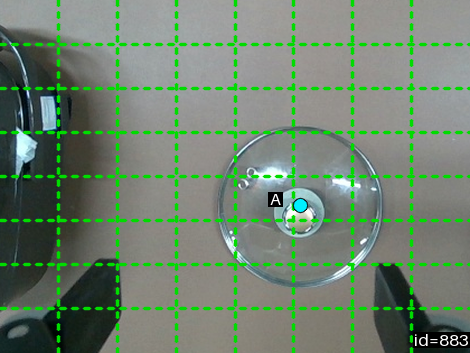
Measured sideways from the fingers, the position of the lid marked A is 43 mm right.
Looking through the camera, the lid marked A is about 584 mm away.
